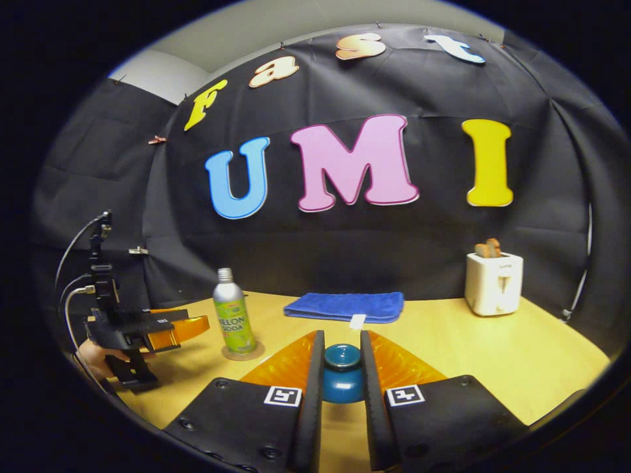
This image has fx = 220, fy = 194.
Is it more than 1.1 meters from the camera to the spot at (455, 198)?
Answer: nope
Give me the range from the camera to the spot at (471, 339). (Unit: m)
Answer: The camera is separated from the spot at (471, 339) by 0.300 meters.
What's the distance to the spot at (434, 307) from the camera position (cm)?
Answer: From the viewpoint of this photo, the spot at (434, 307) is 54.6 centimeters away.
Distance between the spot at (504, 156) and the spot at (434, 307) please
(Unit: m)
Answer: Going straight from the spot at (504, 156) to the spot at (434, 307) covers 0.580 meters.
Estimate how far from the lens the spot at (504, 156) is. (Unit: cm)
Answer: The distance between the lens and the spot at (504, 156) is 39.0 centimeters.
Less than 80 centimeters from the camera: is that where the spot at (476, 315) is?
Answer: yep
